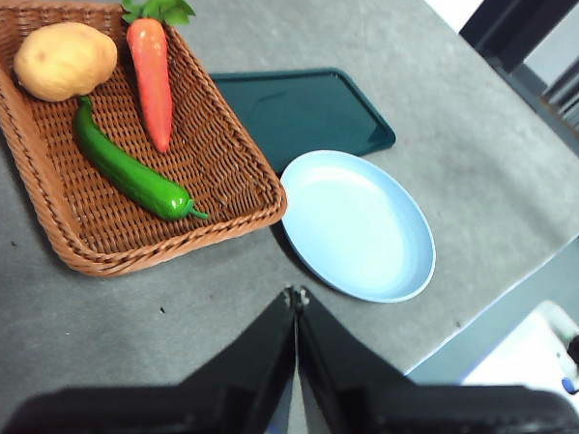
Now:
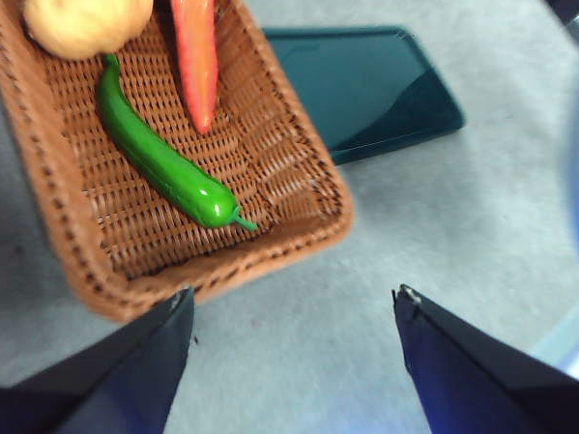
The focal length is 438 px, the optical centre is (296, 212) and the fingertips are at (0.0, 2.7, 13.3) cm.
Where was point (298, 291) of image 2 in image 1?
[250, 272]
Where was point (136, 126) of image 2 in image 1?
[106, 145]
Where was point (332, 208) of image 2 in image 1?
[270, 198]
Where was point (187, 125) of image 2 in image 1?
[149, 147]
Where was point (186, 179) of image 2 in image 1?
[147, 181]
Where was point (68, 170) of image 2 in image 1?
[51, 178]
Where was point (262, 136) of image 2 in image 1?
[212, 151]
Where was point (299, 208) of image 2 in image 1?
[245, 203]
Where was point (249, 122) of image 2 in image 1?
[201, 141]
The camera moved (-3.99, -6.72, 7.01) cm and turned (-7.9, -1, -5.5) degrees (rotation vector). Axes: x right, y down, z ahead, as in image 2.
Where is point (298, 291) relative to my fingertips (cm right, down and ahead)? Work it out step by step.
Same point in image 1: (250, 272)
Lens distortion: small
With the camera's turn undone = (250, 272) rotated by (7.9, 1, 5.5) degrees = (255, 207)
Shift in y = 207 − 291 = -84 px
Pixels from centre = 207 − 212 = -5 px
Depth = (focal length × move down − pixels from centre × move ahead) / shift = (438 × (-6.72) − (-5) × 7.01) / (-84) = (-2943.36 − (-35.05)) / (-84) = -2908.31 / (-84) = 34.6 cm
Right of the camera = (x − centre x) × depth / focal length = (298 − 296) × 34.6 / 438 = 0.2 cm
Down from the camera = (y − centre y) × depth / focal length = (291 − 212) × 34.6 / 438 = 6.2 cm
From the fingertips = (right, down, depth) − fingertips = (0.2, 6.2, 34.6) − (0.0, 2.7, 13.3) = (0.2, 3.5, 21.3) cm
Is that point where the fingertips would close? no
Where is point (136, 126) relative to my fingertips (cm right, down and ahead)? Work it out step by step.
Same point in image 1: (106, 145)
Lens distortion: small
With the camera's turn undone = (106, 145) rotated by (7.9, 1, 5.5) degrees = (119, 64)
Shift in y = 64 − 126 = -62 px
Pixels from centre = 64 − 212 = -148 px
Depth = (focal length × move down − pixels from centre × move ahead) / shift = (438 × (-6.72) − (-148) × 7.01) / (-62) = (-2943.36 − (-1037.48)) / (-62) = -1905.88 / (-62) = 30.7 cm
Right of the camera = (x − centre x) × depth / focal length = (136 − 296) × 30.7 / 438 = -11.2 cm
Down from the camera = (y − centre y) × depth / focal length = (126 − 212) × 30.7 / 438 = -6.0 cm
From the fingertips = (right, down, depth) − fingertips = (-11.2, -6.0, 30.7) − (0.0, 2.7, 13.3) = (-11.2, -8.7, 17.4) cm
Is that point where the fingertips would close? no
